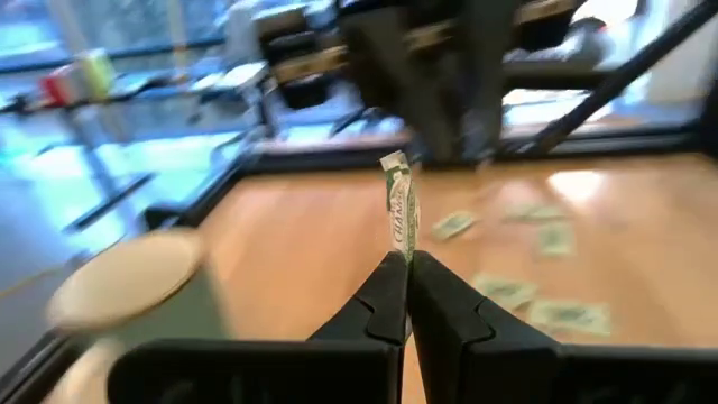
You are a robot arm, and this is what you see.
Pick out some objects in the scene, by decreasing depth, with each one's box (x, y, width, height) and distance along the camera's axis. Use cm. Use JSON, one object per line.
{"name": "black metal frame", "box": [0, 66, 718, 338], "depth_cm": 30.5}
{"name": "white container with lid", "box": [48, 229, 184, 121], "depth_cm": 23.1}

